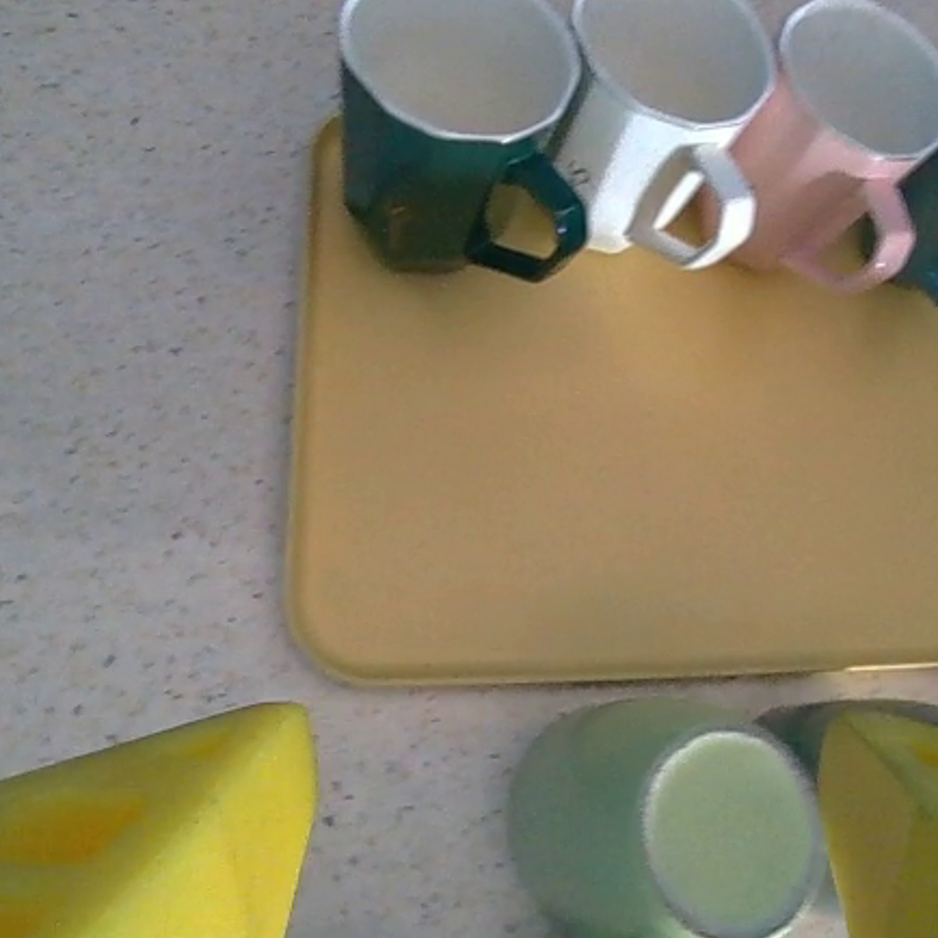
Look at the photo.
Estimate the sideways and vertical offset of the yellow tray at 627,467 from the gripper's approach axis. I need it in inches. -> Right: 1.1 in / down: 4.2 in
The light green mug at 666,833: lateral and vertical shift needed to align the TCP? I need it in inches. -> Right: 1.1 in / down: 4.9 in
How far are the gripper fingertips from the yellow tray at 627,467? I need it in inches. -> 11.2 in
